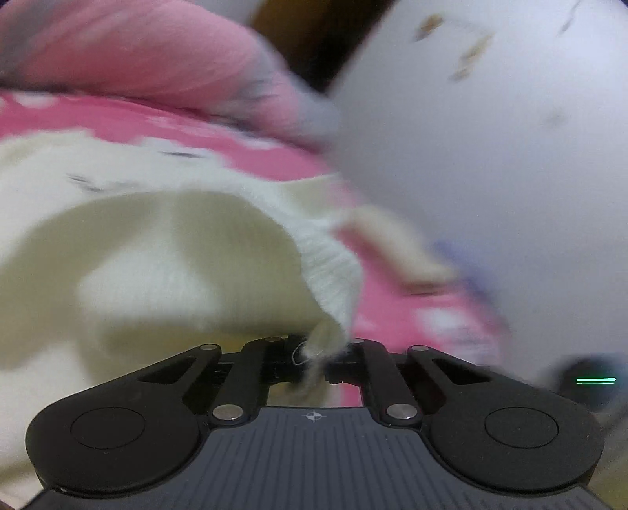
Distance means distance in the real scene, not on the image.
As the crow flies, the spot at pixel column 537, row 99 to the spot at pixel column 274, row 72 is 128 cm.
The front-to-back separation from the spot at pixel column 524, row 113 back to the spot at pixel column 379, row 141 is 58 cm.
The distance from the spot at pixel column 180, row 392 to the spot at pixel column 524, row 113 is 166 cm.
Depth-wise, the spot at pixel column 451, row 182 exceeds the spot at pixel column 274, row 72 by 55 cm.
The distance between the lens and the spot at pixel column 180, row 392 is 7 cm.
